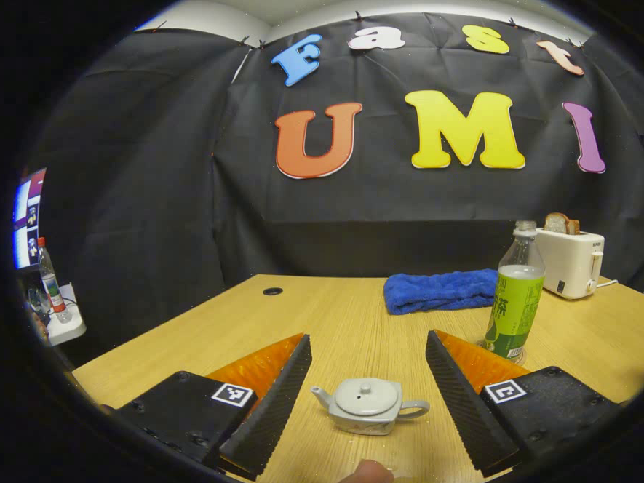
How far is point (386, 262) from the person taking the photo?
613 millimetres

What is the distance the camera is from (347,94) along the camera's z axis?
0.63 meters

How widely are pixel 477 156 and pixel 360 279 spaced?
1.667ft

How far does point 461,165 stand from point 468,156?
0.04 meters

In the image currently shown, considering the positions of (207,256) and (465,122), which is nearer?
(465,122)

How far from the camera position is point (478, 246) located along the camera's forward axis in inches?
19.94

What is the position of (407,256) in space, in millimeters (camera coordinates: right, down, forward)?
(227, 45, 587)

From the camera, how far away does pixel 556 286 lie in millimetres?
287

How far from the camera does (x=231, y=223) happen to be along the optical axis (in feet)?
2.66

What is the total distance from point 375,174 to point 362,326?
449mm

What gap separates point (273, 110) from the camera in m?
0.73

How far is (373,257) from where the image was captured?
2.046 feet

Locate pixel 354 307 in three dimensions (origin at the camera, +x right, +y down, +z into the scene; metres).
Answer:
(0.061, 0.150, 0.447)

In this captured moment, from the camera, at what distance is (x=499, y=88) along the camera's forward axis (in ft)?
1.34

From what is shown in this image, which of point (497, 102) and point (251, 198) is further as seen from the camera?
point (251, 198)

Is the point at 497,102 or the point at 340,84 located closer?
the point at 497,102

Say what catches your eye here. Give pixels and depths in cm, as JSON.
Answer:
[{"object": "towel", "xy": [439, 290], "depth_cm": 38.8}]

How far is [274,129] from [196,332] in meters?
0.74
